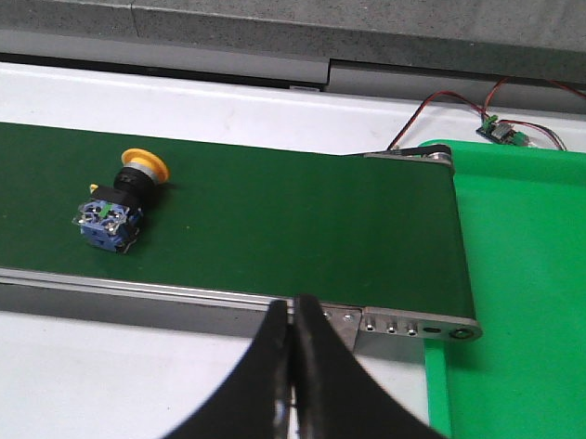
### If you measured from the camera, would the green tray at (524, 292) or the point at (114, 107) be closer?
the green tray at (524, 292)

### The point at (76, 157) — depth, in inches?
15.2 in

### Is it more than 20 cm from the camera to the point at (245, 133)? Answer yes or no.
yes

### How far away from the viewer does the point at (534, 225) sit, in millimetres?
445 mm

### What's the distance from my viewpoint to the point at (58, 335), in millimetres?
361 mm

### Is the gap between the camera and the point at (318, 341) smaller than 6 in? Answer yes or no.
yes

